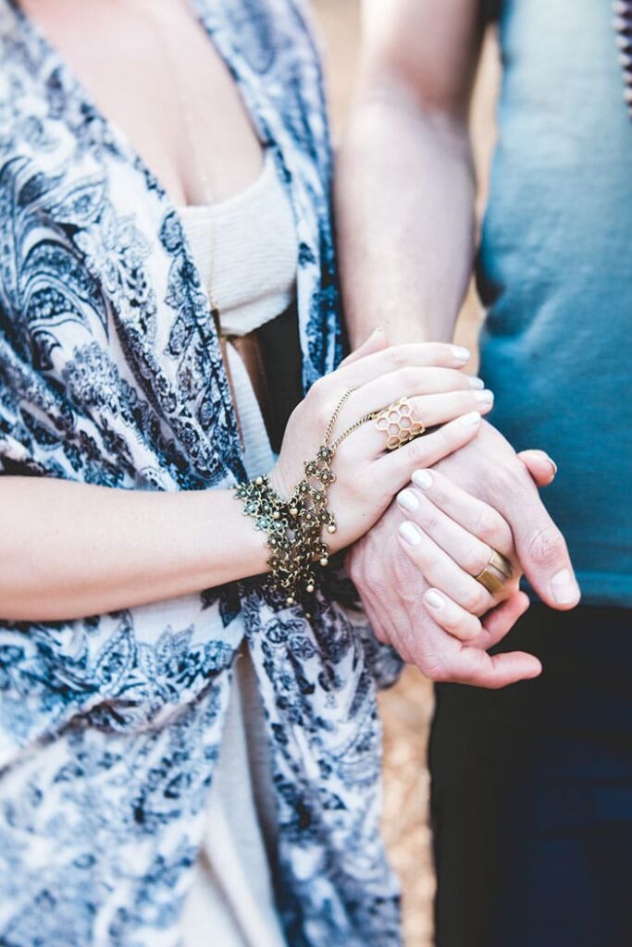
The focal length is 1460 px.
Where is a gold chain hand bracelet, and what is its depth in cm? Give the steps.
Location: (298, 515)
Edges: (277, 591), (351, 388)
Apparent span = sqrt((351 - 277)^2 + (591 - 388)^2) = 216 px
Real span ≈ 14.5 cm
Distance from the camera = focal length * real span / apparent span = 1460 * 14.5 / 216 = 98.0 cm
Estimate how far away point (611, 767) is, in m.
1.061
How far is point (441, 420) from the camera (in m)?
0.976
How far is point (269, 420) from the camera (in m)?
1.081
